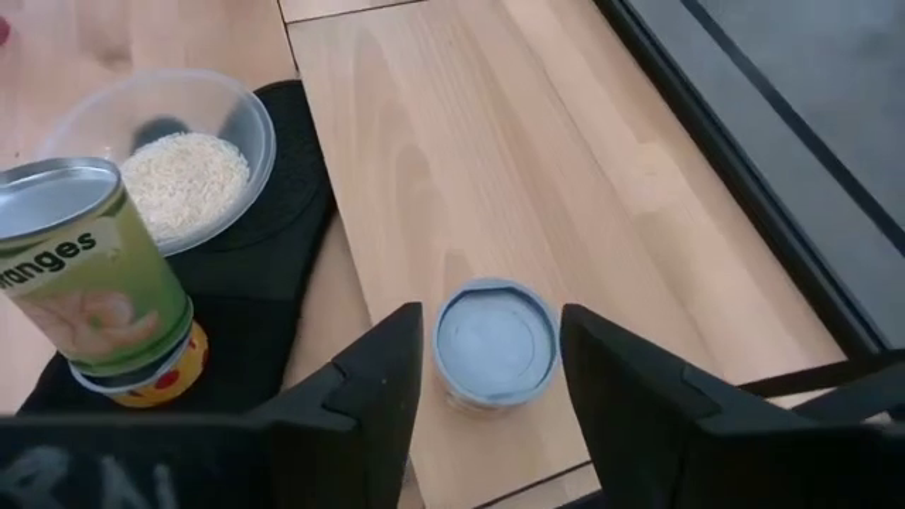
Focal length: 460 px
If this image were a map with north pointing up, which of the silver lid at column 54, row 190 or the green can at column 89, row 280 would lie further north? The silver lid
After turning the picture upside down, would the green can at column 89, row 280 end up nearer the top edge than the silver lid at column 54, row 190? Yes
